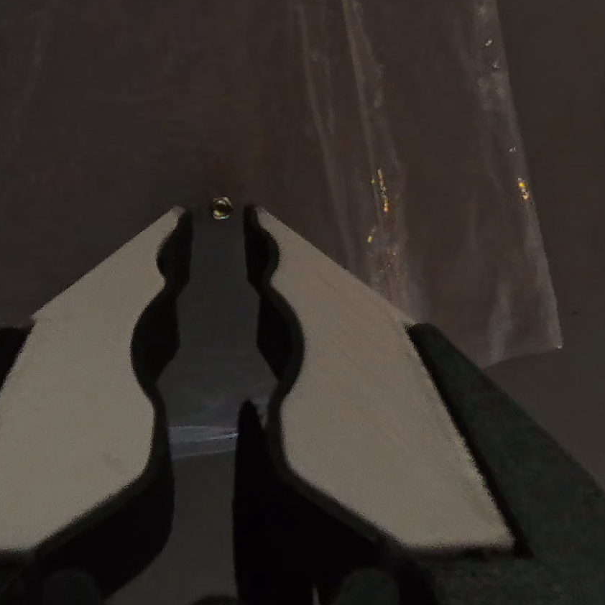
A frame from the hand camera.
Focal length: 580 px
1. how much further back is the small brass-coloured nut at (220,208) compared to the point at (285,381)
~56 mm
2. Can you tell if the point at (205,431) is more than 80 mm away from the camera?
yes
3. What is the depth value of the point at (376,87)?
~152 mm
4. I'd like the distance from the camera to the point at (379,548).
~67 mm
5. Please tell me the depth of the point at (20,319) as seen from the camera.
~149 mm
